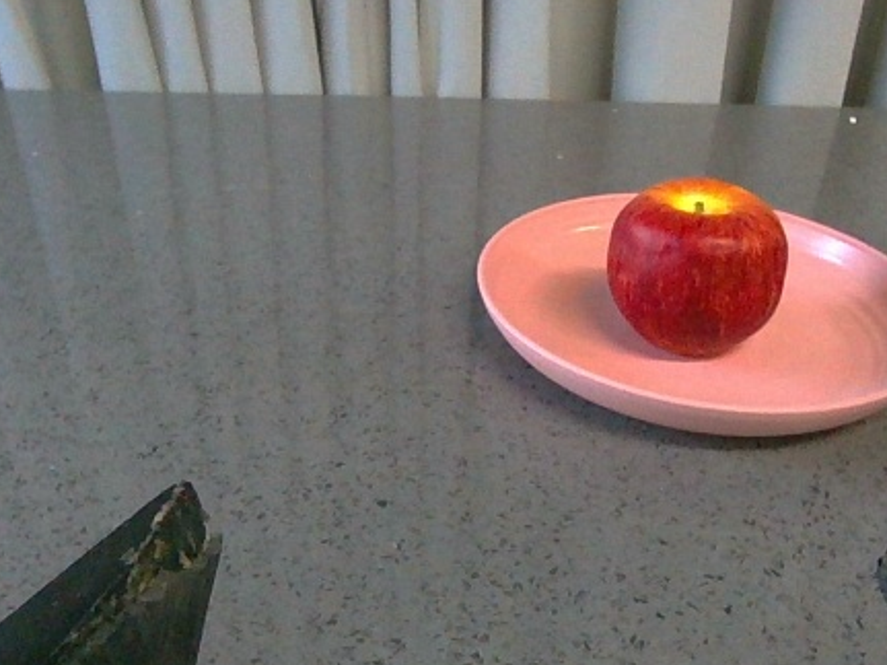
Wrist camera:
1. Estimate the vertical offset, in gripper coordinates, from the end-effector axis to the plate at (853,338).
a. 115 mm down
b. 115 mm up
a.
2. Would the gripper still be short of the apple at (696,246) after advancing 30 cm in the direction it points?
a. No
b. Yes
a.
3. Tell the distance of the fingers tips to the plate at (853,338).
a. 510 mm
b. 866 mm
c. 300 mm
c.
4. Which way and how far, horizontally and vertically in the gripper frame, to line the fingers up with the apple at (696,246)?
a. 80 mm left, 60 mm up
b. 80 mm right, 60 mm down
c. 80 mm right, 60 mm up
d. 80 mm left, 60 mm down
b.
